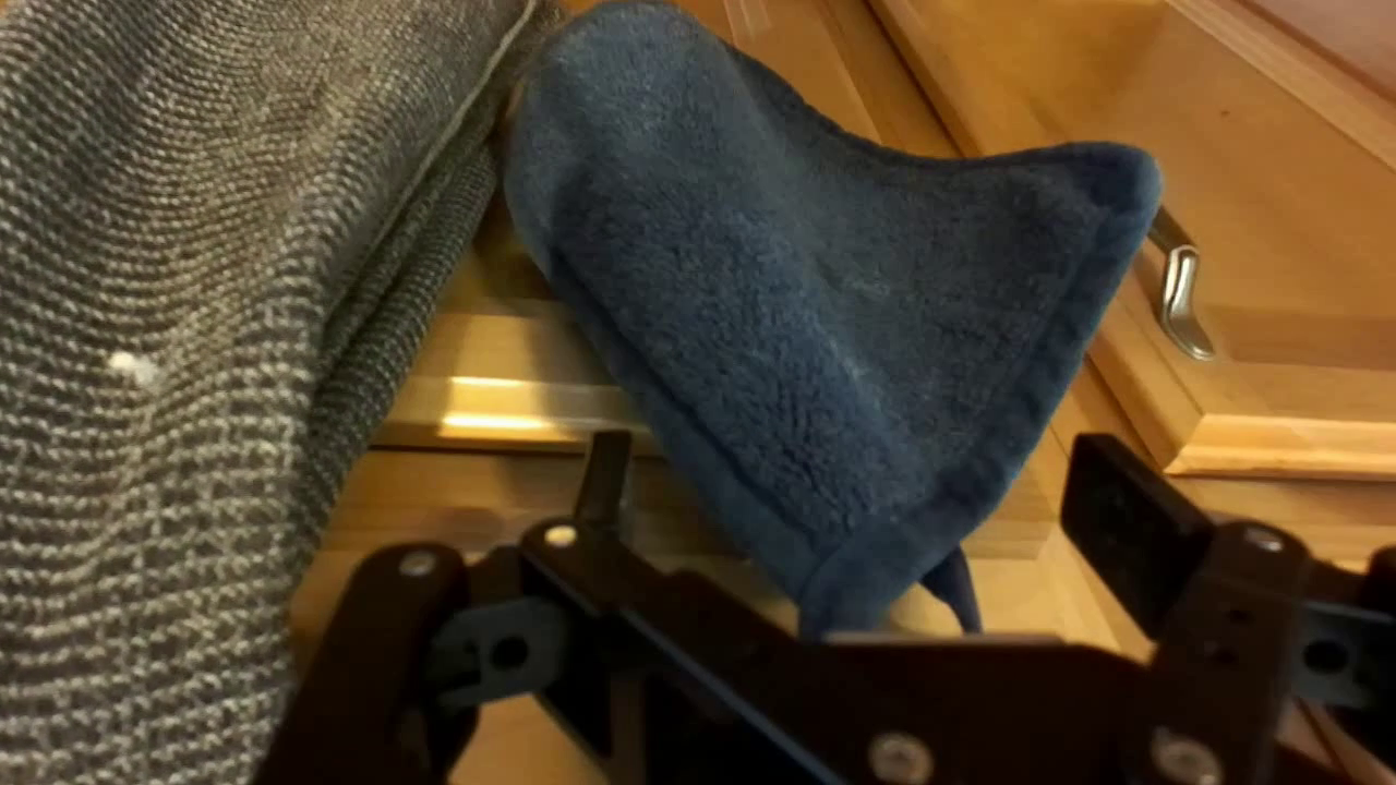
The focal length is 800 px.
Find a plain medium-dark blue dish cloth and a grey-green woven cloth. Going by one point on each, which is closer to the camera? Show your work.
Plain medium-dark blue dish cloth: at (808, 328), depth ≈ 18.9 cm
Grey-green woven cloth: at (217, 382), depth ≈ 13.1 cm
Compare the depths: 13.1 < 18.9
Answer: grey-green woven cloth
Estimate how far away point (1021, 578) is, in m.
0.205
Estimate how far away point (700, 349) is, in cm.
18.1
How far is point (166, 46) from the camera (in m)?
0.198
